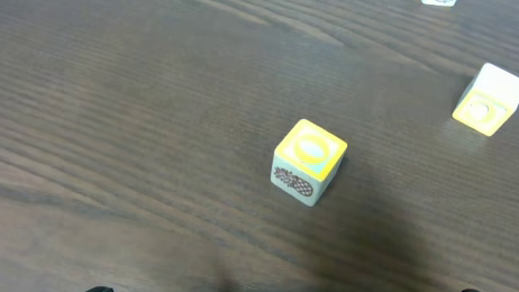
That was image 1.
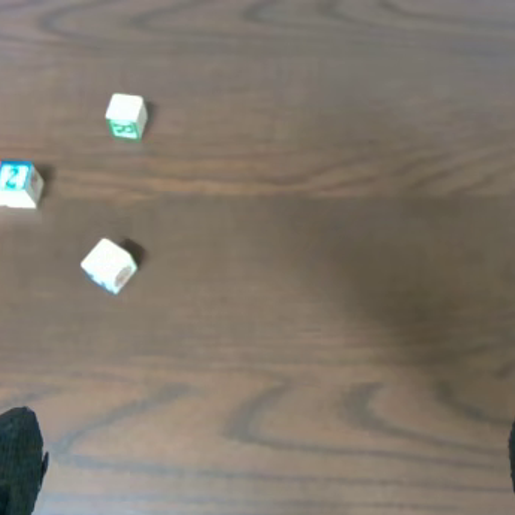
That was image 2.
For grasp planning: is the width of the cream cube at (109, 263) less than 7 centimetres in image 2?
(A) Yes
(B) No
A

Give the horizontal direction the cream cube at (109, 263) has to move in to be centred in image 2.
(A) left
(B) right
B

